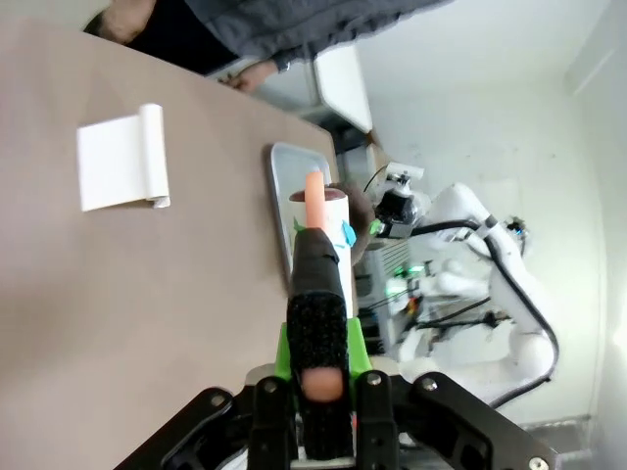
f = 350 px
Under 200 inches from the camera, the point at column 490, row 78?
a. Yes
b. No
a
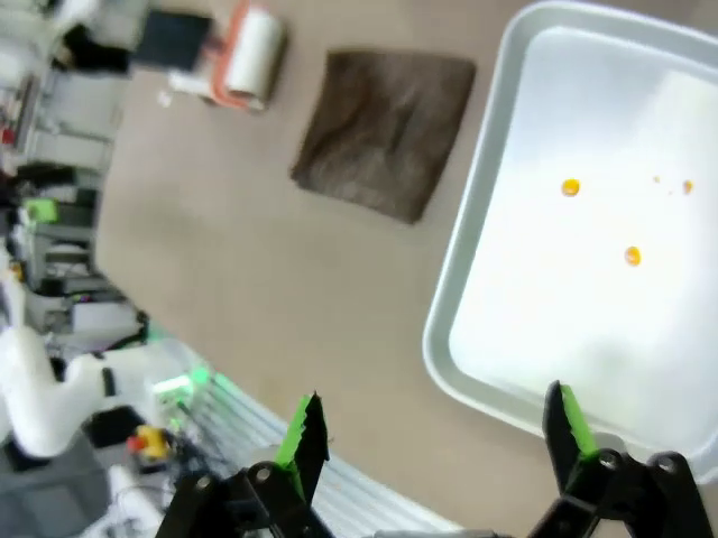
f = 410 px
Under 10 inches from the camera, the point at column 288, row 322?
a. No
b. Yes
a
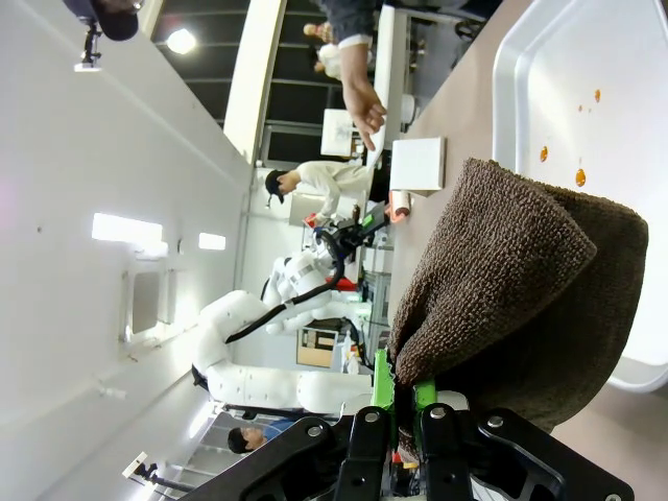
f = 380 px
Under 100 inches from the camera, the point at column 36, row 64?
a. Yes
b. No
a
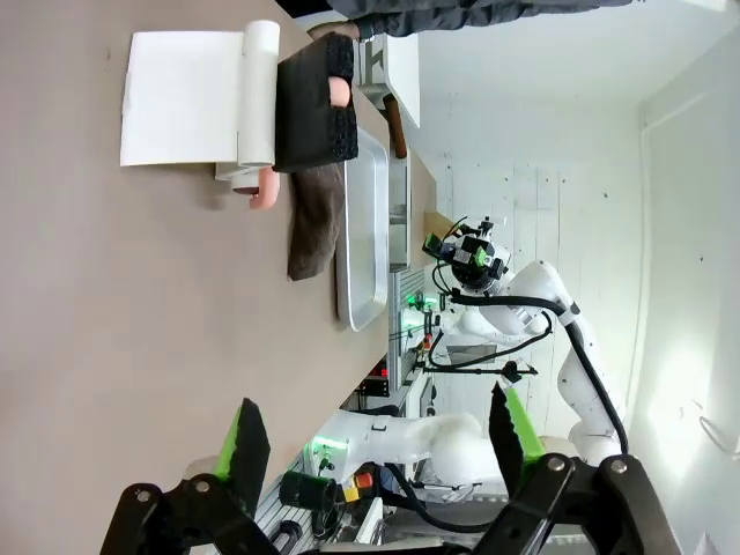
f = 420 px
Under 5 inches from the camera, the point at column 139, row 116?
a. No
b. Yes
a
